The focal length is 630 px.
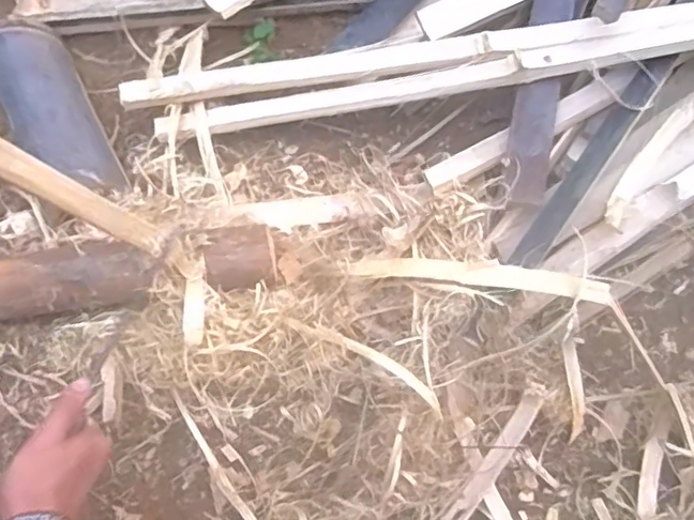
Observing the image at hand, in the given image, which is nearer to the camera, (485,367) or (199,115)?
(485,367)

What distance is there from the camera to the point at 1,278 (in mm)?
636

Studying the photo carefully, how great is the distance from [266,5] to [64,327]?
448 millimetres

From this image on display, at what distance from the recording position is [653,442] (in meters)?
0.608

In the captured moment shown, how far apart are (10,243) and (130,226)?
0.201m

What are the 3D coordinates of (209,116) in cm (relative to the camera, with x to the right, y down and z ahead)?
(-15.5, -16.3, 72.4)

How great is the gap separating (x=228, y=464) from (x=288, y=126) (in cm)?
38.6

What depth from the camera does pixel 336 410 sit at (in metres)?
0.652

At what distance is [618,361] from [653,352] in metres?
0.038

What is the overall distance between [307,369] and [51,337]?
0.847ft

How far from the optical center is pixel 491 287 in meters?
0.593

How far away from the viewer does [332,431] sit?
2.075 ft

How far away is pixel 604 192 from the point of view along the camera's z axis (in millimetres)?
666

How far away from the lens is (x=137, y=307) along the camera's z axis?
0.658 m

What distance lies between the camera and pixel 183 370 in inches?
24.73

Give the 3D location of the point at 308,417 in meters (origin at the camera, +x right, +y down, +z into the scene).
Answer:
(-0.038, 0.159, 0.637)

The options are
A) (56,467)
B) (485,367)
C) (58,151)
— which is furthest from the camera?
(58,151)

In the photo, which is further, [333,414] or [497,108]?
[497,108]

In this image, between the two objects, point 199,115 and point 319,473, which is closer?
point 319,473

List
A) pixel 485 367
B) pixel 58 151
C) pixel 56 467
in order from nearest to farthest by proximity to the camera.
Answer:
pixel 56 467, pixel 485 367, pixel 58 151

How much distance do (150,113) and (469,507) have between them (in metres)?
0.562

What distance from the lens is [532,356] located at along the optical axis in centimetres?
63.3

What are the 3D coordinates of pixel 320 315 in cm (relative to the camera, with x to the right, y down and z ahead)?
(-2.7, 5.7, 65.2)
